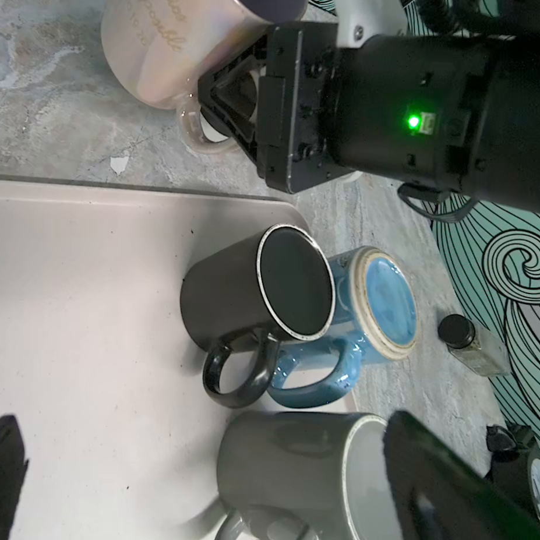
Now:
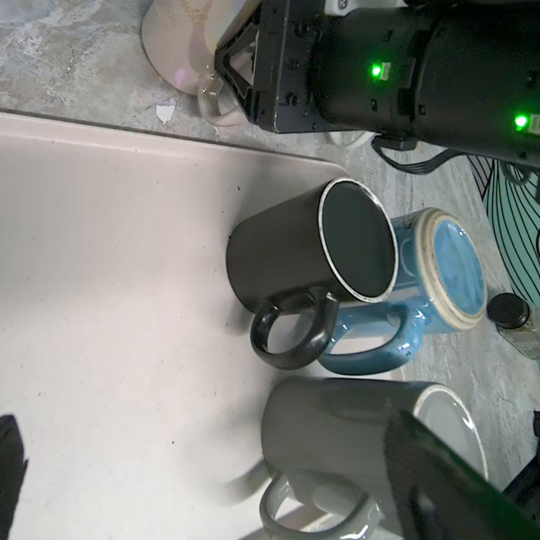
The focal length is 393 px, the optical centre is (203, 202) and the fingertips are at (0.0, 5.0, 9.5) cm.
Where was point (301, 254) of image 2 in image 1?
[245, 297]
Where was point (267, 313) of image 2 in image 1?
[218, 354]
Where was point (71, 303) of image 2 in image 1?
[25, 356]
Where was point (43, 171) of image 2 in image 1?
out of view
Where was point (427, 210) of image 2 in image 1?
[362, 248]
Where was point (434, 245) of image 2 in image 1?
[366, 282]
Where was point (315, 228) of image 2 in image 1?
[254, 274]
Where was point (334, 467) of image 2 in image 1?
[285, 502]
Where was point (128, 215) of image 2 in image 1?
[82, 266]
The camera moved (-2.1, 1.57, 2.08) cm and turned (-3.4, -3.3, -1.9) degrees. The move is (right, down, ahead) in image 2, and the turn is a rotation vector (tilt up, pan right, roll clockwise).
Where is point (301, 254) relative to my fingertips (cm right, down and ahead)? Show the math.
Match in image 1: (245, 297)
Lens distortion: small
Without the rotation = (245, 297) rotated by (3.4, 3.3, 1.9) degrees = (265, 275)
Disparity in x = 265 - 301 = -36 px
Pixels from centre = 265 - 203 = 62 px
Depth = (focal length * move right - pixels from centre * move ahead) / disparity = (393 * (-2.1) - 62 * 2.08) / (-36) = (-825.3 - 128.96) / (-36) = -954.26 / (-36) = 26.5 cm
Right of the camera ≈ 6.6 cm
Down from the camera ≈ 3.3 cm
From the fingertips = (right, down, depth) - fingertips = (6.6, 3.3, 26.5) - (0.0, 5.0, 9.5) = (6.6, -1.7, 17.0) cm
Would the fingertips close on that exact spot? no
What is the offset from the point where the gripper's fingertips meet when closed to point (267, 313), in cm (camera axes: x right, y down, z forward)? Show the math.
Match in image 1: (218, 354)
Lens distortion: small
Without the rotation = (218, 354) rotated by (3.4, 3.3, 1.9) degrees = (236, 329)
Disparity in x = 236 - 267 = -31 px
Pixels from centre = 236 - 203 = 33 px
Depth = (focal length * move right - pixels from centre * move ahead) / disparity = (393 * (-2.1) - 33 * 2.08) / (-31) = (-825.3 - 68.64) / (-31) = -893.94 / (-31) = 28.8 cm
Right of the camera ≈ 4.7 cm
Down from the camera ≈ 7.6 cm
From the fingertips = (right, down, depth) - fingertips = (4.7, 7.6, 28.8) - (0.0, 5.0, 9.5) = (4.7, 2.6, 19.3) cm
Would the fingertips close on that exact spot? no
